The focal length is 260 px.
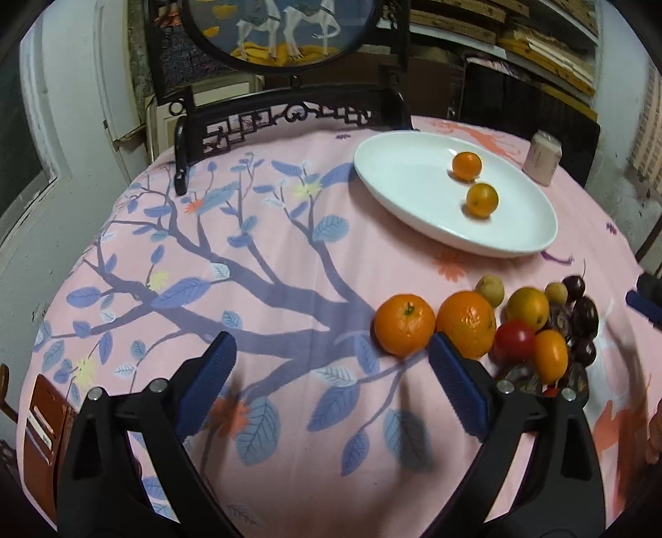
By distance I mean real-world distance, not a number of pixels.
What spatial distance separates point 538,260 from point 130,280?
415 millimetres

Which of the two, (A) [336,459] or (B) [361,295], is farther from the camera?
(B) [361,295]

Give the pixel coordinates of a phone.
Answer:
[37,435]

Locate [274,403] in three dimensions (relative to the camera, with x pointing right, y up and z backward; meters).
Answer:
(-0.032, -0.082, -0.128)

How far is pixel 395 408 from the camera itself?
0.414ft

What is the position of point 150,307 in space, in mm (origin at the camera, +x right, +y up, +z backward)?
(-149, -37, -169)

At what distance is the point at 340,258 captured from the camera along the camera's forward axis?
0.663 ft

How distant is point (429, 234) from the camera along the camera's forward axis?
7.53 inches

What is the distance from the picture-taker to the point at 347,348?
152mm

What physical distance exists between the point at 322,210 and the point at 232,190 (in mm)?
118

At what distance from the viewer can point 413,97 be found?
891 mm

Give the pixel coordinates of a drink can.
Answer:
(542, 157)

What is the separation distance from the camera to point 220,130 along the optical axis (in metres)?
0.319

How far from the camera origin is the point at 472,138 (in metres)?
0.434

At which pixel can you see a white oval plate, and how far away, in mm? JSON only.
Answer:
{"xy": [406, 195], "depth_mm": 258}

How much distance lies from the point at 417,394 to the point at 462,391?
0.065 meters

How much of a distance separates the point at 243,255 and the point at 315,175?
0.144 meters

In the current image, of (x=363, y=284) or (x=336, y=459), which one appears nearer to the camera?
(x=336, y=459)

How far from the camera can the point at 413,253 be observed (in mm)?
208

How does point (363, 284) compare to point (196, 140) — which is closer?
point (363, 284)
